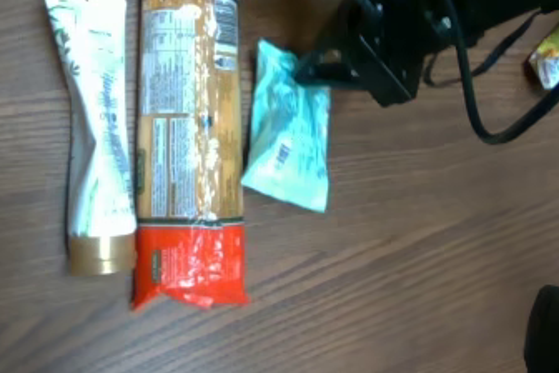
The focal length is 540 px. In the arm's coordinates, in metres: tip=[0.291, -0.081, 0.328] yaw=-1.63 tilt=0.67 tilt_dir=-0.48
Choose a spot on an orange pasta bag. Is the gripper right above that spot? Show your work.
Orange pasta bag: pixel (188, 164)
Spot straight below the gripper: (97, 233)
Error right in the picture ≈ 0.065 m
Error up in the picture ≈ 0.050 m
Picture right, in the arm's axes = (cos(yaw), sin(yaw)) = (cos(-1.63), sin(-1.63)) = (-0.059, -0.998)
Picture up, in the arm's axes = (-sin(yaw), cos(yaw)) = (0.998, -0.059)
Move = error right · picture right + error up · picture up = 0.065 · (-0.059, -0.998) + 0.050 · (0.998, -0.059) = (0.046, -0.068) m
Target = tip + move = (0.291, -0.081) + (0.046, -0.068) = (0.337, -0.149) m
Length of the move = √(0.046² + (-0.068)²) = 0.082 m
Lined up (within 0.02 m)? 0.082 ≥ 0.02, so no
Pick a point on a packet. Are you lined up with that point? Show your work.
Packet: pixel (291, 107)
Spot straight below the gripper: (97, 233)
Error right in the picture ≈ 0.153 m
Error up in the picture ≈ 0.100 m
Picture right, in the arm's axes = (cos(yaw), sin(yaw)) = (cos(-1.63), sin(-1.63)) = (-0.059, -0.998)
Picture up, in the arm's axes = (-sin(yaw), cos(yaw)) = (0.998, -0.059)
Move = error right · picture right + error up · picture up = 0.153 · (-0.059, -0.998) + 0.100 · (0.998, -0.059) = (0.091, -0.159) m
Target = tip + move = (0.291, -0.081) + (0.091, -0.159) = (0.382, -0.240) m
Length of the move = √(0.091² + (-0.159)²) = 0.183 m
Lined up (within 0.02 m)? 0.183 ≥ 0.02, so no
